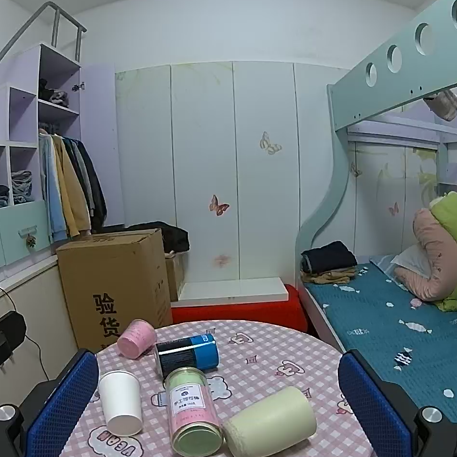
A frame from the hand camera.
Q: I need to know whether the pink cup located at (139, 336) is too wide for fingers that open to 25 mm. Is it?
A: Yep
Q: Which horizontal direction does the white paper cup located at (118, 386) take toward the blue-and-black can located at (195, 351) in this image, right or left?
A: Right
Q: Depth from the camera, the white paper cup located at (118, 386) as reference: is the pink cup located at (139, 336) closer or farther?
A: Farther
